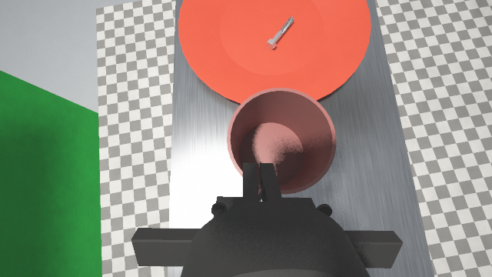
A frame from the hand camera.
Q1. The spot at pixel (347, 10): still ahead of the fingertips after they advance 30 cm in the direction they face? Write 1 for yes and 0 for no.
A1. 0

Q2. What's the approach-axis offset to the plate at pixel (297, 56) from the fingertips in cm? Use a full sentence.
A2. The approach depth from the fingertips to the plate is about 20.1 cm.

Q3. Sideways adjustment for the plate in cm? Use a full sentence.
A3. The side offset from the fingertips to the plate works out to 6.7 cm right.

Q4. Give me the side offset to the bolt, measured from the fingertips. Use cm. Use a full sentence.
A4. Taken left-right from the claw, the bolt is located 4.2 cm right.

